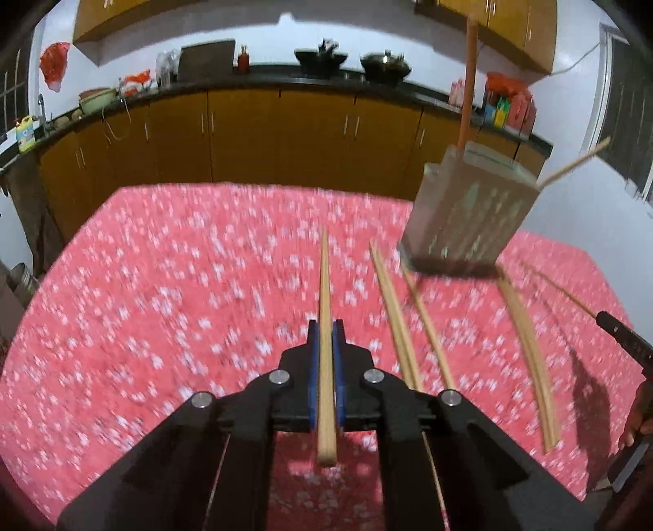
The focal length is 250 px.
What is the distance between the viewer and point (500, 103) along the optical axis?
51.44 inches

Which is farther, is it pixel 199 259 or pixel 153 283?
pixel 199 259

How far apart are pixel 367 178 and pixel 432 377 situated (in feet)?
4.428

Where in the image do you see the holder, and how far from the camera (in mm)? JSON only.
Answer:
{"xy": [469, 213], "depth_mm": 215}

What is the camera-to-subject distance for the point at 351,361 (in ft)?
0.281

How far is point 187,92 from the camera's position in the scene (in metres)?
0.909

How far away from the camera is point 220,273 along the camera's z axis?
234 mm

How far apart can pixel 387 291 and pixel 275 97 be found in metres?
1.195

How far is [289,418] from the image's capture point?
0.061 metres

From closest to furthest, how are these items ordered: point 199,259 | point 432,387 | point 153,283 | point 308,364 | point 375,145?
point 308,364 → point 432,387 → point 153,283 → point 199,259 → point 375,145

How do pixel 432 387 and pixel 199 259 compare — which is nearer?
pixel 432 387

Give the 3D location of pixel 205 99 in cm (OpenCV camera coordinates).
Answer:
(-60.8, -85.0, 95.8)

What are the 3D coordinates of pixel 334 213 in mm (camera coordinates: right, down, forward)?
(13, -72, 334)

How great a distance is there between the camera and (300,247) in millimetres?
276

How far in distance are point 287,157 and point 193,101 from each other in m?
0.625

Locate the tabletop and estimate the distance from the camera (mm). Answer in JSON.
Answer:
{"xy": [163, 286], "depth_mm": 210}

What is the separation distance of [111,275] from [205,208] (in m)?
0.156

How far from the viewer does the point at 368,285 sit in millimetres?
249

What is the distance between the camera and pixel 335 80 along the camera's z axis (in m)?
1.053
